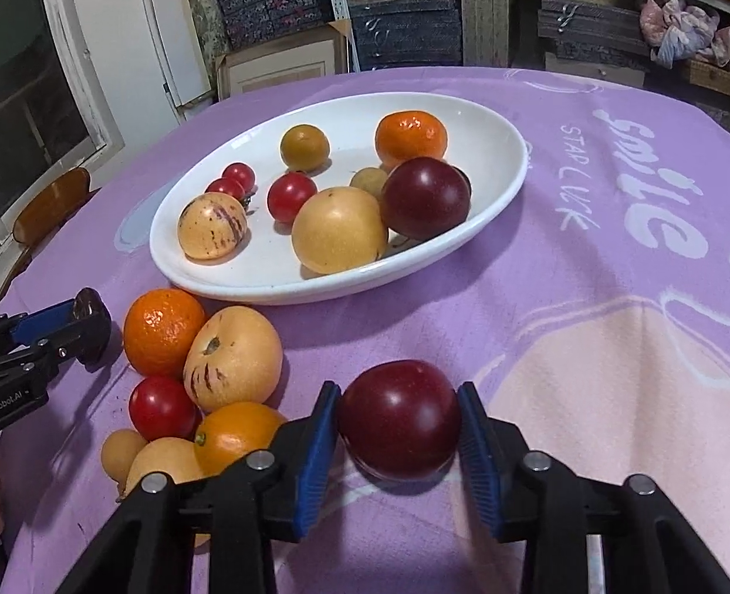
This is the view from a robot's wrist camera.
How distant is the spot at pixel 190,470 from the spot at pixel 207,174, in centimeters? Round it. 25cm.
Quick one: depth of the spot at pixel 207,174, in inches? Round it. 11in.
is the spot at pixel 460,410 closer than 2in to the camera No.
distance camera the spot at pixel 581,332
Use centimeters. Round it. 14cm.
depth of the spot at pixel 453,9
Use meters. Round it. 0.90m.
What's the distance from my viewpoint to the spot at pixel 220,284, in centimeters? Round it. 19cm.
